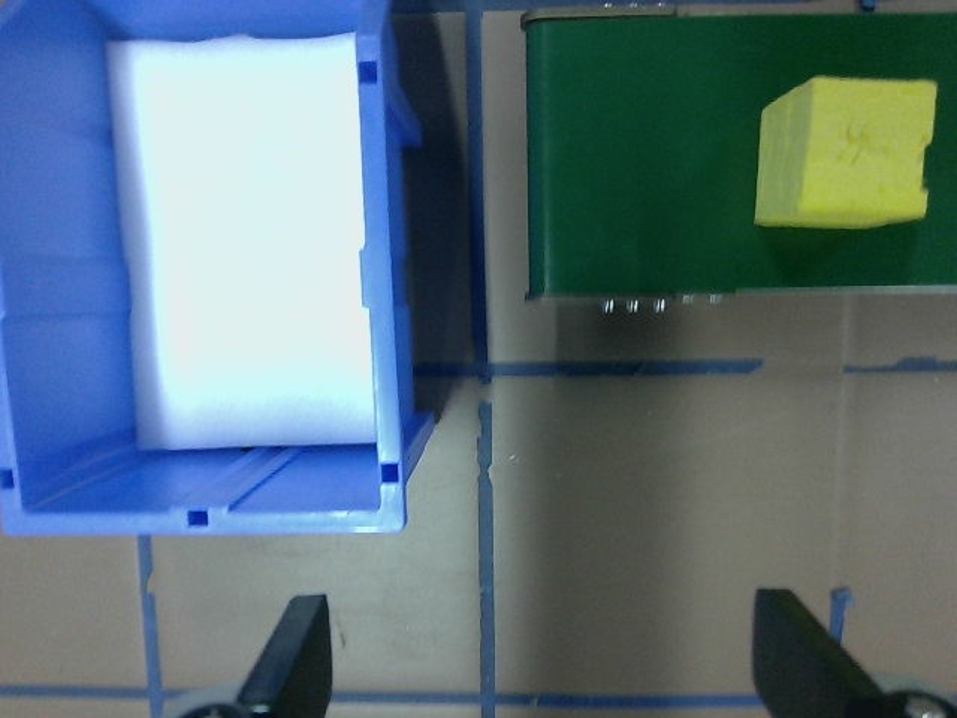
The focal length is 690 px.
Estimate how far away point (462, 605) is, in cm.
48.2
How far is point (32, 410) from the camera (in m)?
0.354
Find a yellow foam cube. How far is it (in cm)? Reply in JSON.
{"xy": [845, 141], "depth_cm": 32.1}
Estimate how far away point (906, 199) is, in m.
0.323
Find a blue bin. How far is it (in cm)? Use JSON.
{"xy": [75, 471], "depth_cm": 38.4}
